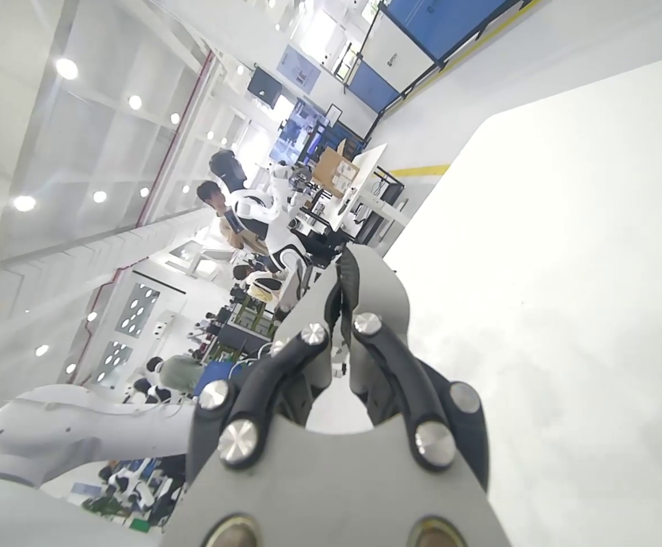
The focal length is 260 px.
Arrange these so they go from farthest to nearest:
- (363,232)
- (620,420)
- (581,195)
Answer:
(363,232)
(581,195)
(620,420)

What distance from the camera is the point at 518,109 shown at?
0.415m

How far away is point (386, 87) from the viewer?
3.775 meters

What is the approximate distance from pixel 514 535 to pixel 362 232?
2.808 metres

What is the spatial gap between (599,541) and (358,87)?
5247mm

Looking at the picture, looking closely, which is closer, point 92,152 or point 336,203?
point 336,203

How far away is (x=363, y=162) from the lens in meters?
1.968

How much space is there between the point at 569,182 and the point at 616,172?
0.044 m

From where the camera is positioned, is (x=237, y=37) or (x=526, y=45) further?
(x=237, y=37)

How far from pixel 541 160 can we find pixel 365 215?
2.852 metres

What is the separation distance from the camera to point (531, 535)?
0.186 m

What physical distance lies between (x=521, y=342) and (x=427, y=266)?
239mm

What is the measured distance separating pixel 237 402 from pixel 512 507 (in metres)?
0.276

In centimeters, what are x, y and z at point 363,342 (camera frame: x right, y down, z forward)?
(1.1, 2.2, 8.3)

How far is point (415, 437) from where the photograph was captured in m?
0.056

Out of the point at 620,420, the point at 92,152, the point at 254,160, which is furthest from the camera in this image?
the point at 254,160

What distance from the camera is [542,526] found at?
0.183m

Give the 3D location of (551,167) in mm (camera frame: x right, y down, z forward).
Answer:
(298, -143, 304)

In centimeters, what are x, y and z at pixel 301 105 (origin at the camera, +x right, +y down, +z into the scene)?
(-43.7, -264.6, 392.4)

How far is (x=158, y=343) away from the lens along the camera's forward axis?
5239mm

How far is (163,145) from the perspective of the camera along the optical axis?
4.847 m

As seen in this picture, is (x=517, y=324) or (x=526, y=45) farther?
(x=526, y=45)

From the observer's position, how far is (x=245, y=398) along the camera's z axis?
70 millimetres
